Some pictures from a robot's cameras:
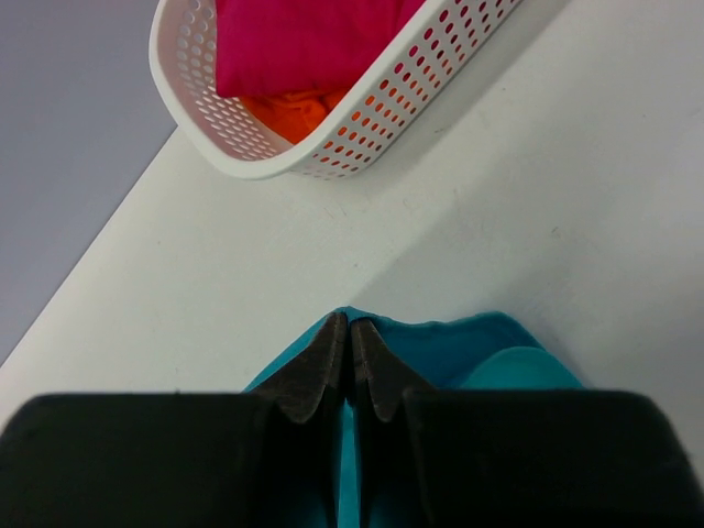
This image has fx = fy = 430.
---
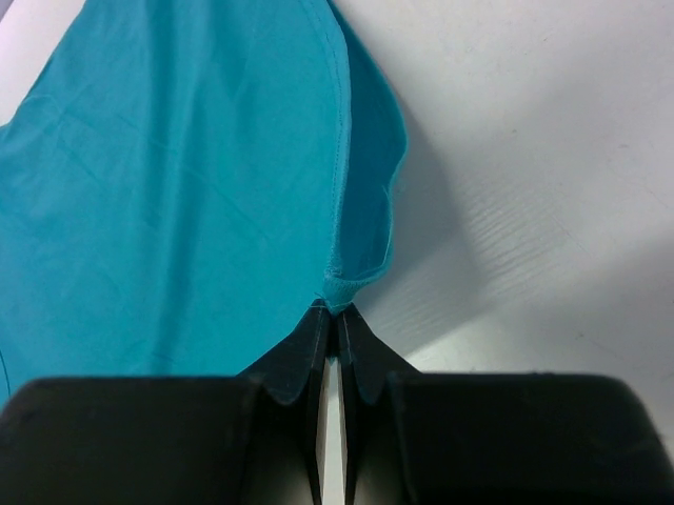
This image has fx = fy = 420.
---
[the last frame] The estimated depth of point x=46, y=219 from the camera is 0.403 metres.
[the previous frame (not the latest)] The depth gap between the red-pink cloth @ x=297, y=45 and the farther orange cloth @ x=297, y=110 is 0.049 metres.
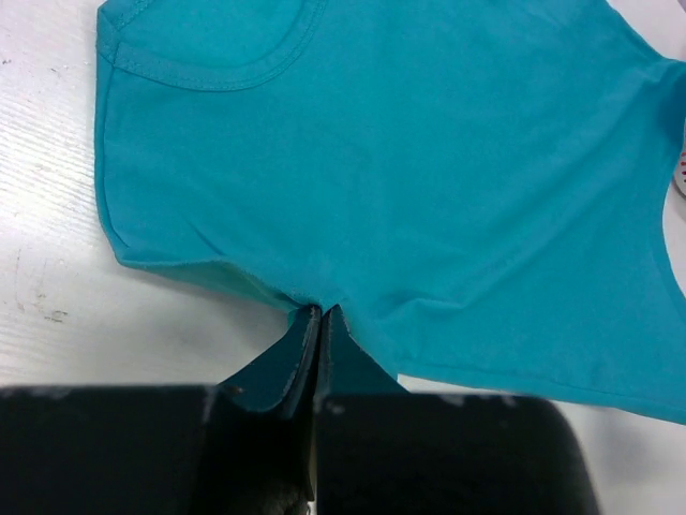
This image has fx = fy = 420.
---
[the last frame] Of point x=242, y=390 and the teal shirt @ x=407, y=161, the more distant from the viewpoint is the teal shirt @ x=407, y=161.
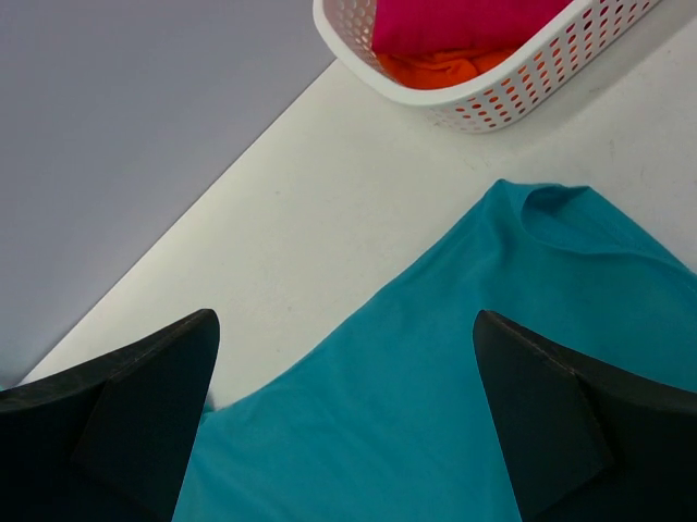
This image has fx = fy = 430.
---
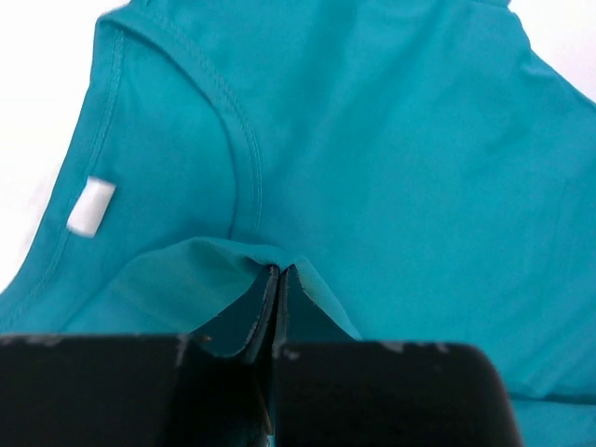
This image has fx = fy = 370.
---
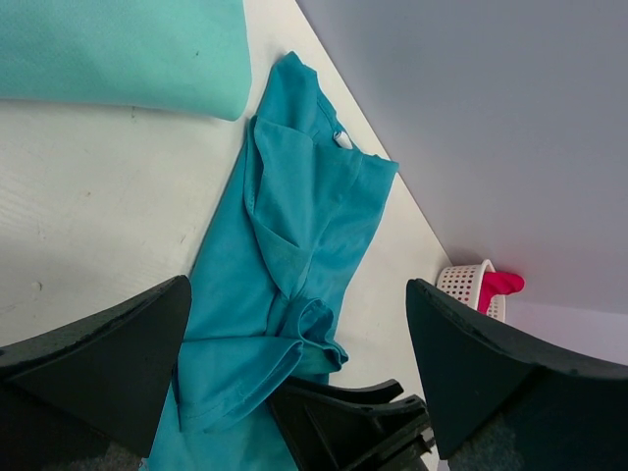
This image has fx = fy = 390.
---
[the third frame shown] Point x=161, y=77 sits 0.231 metres from the camera.
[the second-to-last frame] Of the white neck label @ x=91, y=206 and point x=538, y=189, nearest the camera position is the white neck label @ x=91, y=206.
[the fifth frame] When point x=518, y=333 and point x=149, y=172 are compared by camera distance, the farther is point x=518, y=333.
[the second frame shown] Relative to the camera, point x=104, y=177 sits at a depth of 0.364 metres.
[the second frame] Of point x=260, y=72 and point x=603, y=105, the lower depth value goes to point x=603, y=105.
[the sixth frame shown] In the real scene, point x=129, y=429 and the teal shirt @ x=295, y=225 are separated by 0.221 metres, point to point.
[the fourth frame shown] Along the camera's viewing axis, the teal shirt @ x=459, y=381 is 0.294 metres out.
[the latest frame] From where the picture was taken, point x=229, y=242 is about 0.286 metres away.
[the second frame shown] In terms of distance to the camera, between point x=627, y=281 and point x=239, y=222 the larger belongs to point x=239, y=222.
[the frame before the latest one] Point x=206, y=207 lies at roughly 0.195 metres from the camera.
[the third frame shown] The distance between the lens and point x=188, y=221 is 0.241 metres.
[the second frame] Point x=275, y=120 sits 0.279 metres from the camera.
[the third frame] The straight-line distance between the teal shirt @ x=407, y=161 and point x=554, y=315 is 0.226 metres.
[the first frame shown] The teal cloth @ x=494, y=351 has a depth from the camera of 0.234 metres.
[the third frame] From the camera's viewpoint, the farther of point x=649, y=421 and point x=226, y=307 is point x=649, y=421.
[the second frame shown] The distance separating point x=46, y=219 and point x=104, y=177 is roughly 0.095 metres.
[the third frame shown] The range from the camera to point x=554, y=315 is 0.411 metres.
